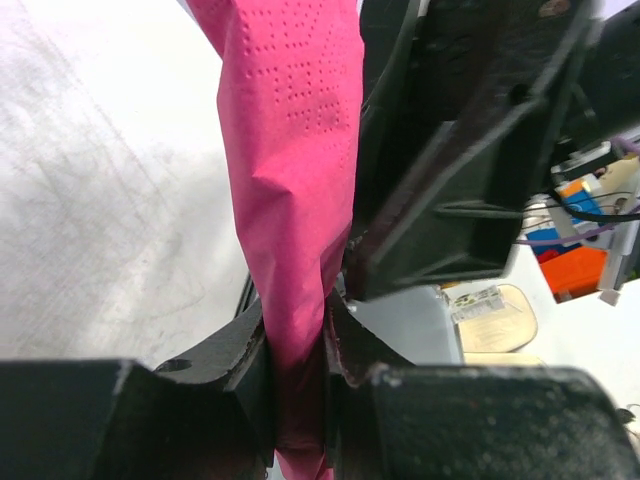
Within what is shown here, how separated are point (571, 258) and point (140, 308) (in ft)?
9.212

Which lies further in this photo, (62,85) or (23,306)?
(62,85)

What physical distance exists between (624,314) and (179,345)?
8.559ft

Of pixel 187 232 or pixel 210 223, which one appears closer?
pixel 187 232

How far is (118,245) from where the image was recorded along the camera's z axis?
0.292 metres

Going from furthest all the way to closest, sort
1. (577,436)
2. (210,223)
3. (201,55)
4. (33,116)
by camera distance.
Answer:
(201,55) > (210,223) > (33,116) > (577,436)

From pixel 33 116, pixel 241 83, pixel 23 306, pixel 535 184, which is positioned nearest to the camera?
pixel 241 83

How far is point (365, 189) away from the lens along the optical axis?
0.161 m

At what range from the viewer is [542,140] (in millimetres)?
135

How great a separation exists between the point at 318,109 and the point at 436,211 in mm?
55

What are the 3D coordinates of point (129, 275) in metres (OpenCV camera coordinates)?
(-0.139, 0.023, 0.290)

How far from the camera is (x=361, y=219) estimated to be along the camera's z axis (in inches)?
6.55

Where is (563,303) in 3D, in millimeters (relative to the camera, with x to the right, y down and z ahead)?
(1482, 356, 2349)

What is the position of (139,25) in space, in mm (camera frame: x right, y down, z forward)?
(-196, -240, 427)

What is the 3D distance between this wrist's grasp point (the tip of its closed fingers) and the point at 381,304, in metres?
0.500

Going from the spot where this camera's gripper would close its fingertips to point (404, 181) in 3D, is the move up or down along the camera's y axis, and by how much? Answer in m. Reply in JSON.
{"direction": "up", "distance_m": 0.036}

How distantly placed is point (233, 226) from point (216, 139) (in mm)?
114

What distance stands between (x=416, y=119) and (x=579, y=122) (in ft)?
0.298

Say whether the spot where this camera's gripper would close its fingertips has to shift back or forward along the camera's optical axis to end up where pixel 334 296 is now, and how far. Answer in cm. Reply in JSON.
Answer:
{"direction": "back", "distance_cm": 2.6}

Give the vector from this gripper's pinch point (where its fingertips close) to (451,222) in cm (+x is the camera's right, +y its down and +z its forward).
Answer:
(4.8, -2.4, -2.2)

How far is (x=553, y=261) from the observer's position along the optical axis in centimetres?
255.3

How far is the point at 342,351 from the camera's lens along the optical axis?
0.083 m

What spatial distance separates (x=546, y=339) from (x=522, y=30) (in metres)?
2.603

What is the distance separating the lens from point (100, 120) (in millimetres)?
328

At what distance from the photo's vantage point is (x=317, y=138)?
0.078 m

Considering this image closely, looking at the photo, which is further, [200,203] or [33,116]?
[200,203]

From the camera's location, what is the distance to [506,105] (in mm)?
120
